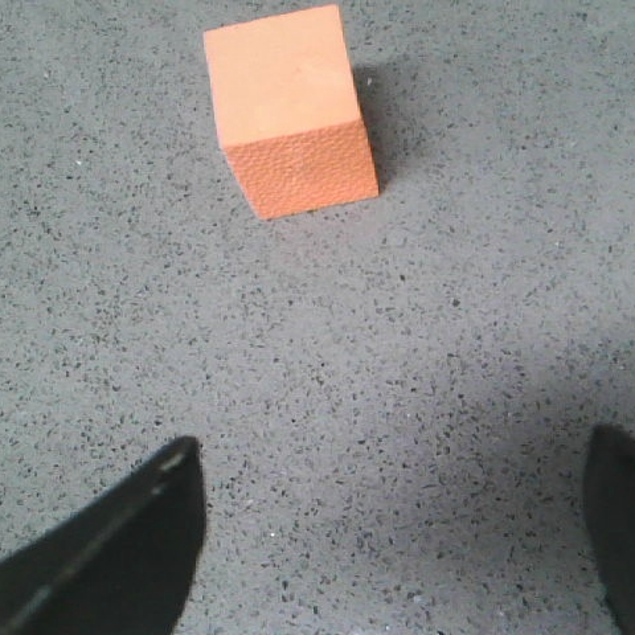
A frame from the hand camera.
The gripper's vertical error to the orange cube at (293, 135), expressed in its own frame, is 4.2 cm up.
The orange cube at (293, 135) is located 18.0 cm from the end effector's fingertips.
